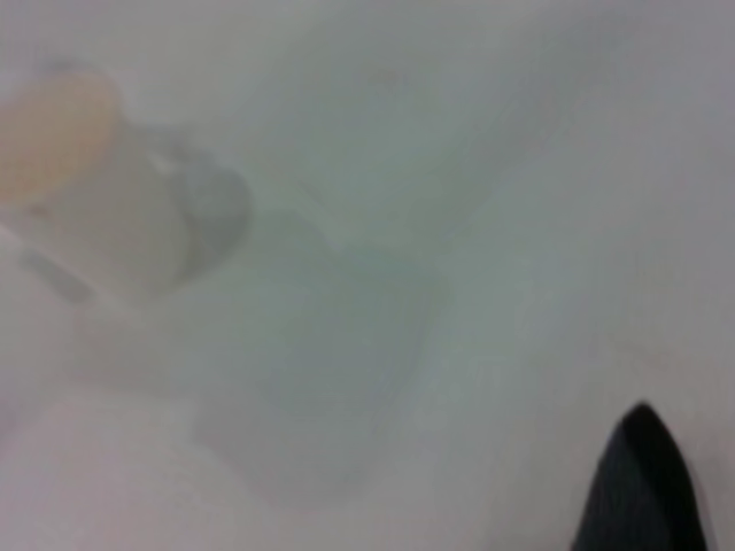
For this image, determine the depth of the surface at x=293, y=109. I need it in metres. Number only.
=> 0.380
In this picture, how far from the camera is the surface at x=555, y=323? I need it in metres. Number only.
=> 0.273
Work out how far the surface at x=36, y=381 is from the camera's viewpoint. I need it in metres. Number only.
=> 0.327
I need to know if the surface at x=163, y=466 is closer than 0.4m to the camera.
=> Yep
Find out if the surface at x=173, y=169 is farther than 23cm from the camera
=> Yep
